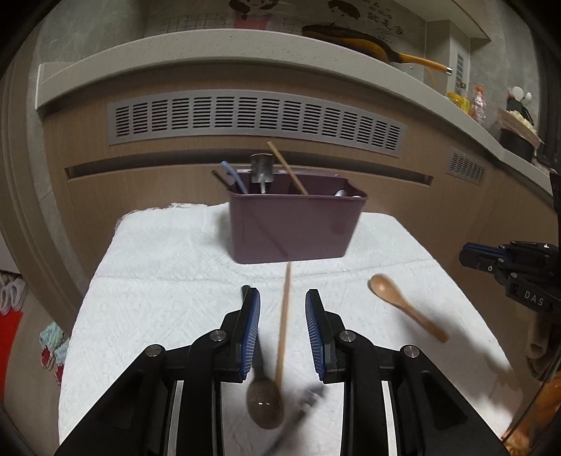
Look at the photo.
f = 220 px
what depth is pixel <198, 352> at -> 6.4 centimetres.
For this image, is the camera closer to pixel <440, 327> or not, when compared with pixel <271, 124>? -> Yes.
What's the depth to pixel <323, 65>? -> 26.1 centimetres.
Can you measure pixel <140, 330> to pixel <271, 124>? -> 35.6 centimetres.
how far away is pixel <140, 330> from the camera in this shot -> 18.0 centimetres.
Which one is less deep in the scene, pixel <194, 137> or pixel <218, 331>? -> Pixel <218, 331>.
